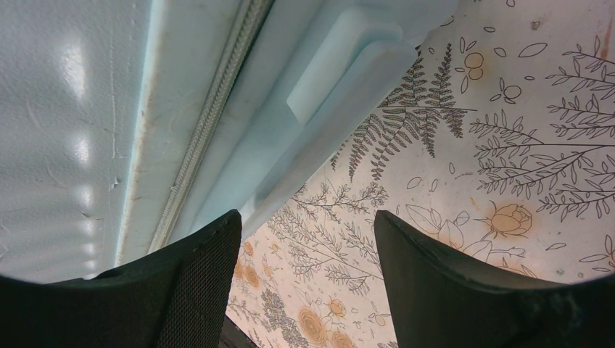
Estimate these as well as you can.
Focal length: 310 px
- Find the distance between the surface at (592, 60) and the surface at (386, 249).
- 113 millimeters
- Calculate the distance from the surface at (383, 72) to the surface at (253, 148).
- 64 millimeters
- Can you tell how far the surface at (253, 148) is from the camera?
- 137 millimeters
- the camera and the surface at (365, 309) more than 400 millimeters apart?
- No
